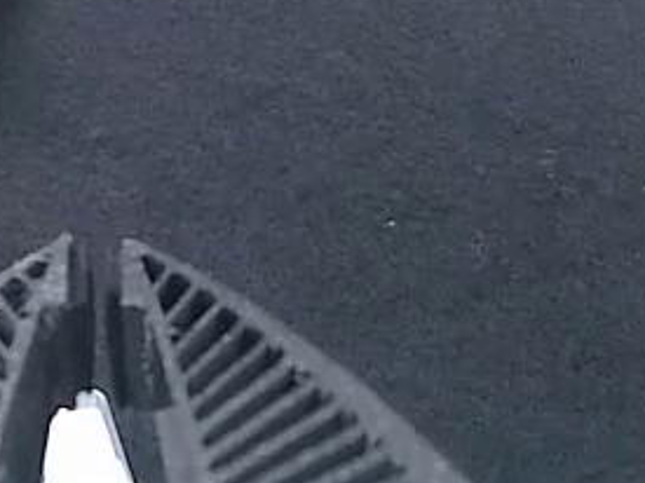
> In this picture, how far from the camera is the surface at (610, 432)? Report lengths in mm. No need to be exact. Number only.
233
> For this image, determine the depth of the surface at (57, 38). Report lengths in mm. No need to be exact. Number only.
295
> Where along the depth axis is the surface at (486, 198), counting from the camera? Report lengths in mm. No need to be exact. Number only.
271
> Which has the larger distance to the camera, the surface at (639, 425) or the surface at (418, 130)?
surface at (418, 130)
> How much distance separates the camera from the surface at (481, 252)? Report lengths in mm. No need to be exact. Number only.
260
